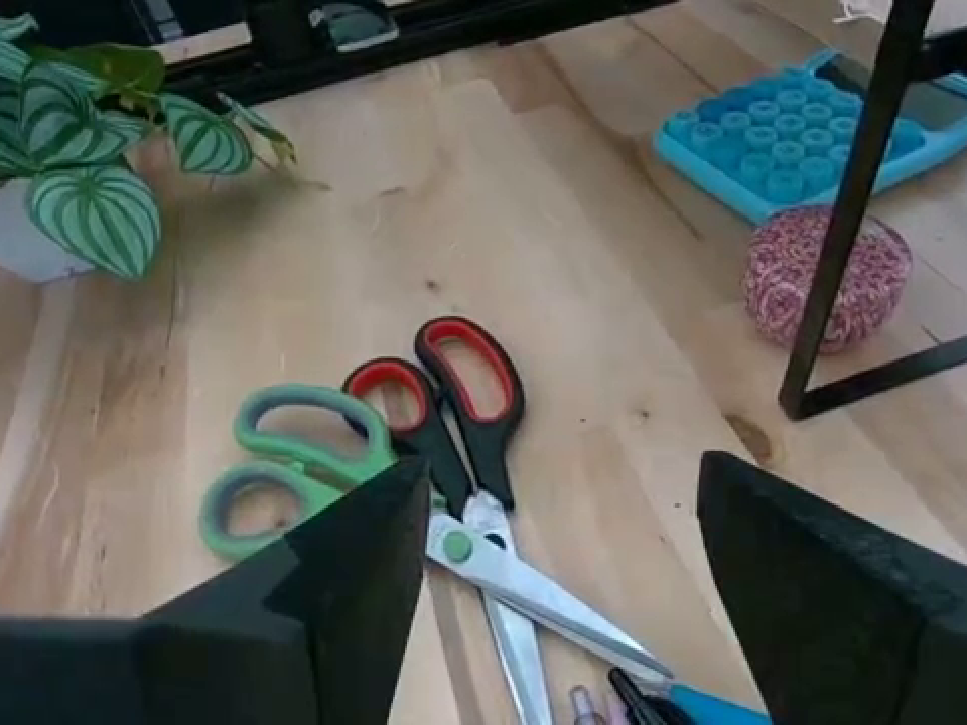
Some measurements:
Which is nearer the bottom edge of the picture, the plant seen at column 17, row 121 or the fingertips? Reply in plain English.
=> The fingertips are closer to the bottom edge than the plant seen at column 17, row 121.
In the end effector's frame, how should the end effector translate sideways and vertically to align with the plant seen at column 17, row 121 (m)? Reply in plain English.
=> The in-plane displacement from the gripper axis to the plant seen at column 17, row 121 amounts to 0.247 m left and 0.058 m up.
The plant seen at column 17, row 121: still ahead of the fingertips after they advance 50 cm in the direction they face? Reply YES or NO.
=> NO
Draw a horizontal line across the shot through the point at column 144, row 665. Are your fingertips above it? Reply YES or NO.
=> YES.
